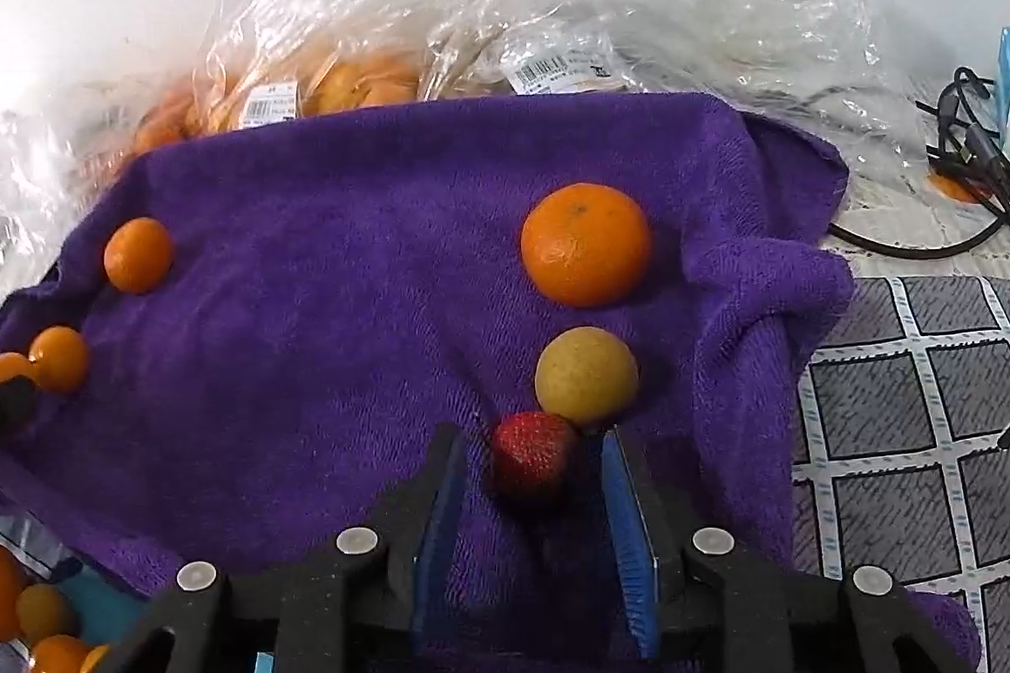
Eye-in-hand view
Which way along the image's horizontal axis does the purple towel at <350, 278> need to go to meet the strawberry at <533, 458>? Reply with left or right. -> Right
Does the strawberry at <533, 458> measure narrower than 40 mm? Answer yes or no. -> Yes
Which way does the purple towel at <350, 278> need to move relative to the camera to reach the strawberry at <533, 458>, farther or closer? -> Closer
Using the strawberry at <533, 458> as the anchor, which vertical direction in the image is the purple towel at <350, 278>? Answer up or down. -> Up
